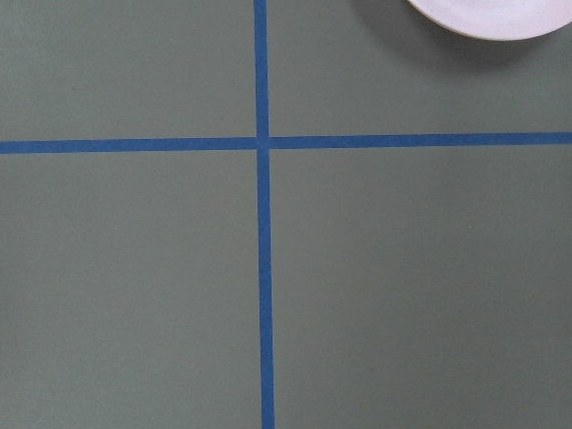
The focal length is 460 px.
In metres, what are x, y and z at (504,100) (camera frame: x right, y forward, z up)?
(0.180, 0.382, 0.094)

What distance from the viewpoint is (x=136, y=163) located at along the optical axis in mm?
378

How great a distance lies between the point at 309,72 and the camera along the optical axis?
15.02 inches

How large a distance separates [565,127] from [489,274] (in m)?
0.137

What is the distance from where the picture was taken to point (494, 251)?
1.240 ft

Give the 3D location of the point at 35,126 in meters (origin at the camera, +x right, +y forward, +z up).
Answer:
(-0.204, 0.379, 0.071)

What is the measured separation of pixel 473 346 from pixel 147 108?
1.080 ft

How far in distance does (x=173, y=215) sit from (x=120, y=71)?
4.93 inches

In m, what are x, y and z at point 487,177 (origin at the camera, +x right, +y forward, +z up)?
(0.166, 0.380, 0.030)

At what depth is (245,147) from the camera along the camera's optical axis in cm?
37.9

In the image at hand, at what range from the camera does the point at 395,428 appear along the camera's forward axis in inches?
14.67

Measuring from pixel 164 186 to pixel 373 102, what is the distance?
18.4cm

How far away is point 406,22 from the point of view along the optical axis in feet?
1.257

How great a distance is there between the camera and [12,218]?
1.234ft

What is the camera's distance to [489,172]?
1.247ft

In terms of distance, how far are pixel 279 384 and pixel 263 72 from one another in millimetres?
254

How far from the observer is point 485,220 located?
37.9cm

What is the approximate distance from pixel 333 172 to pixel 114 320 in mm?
214
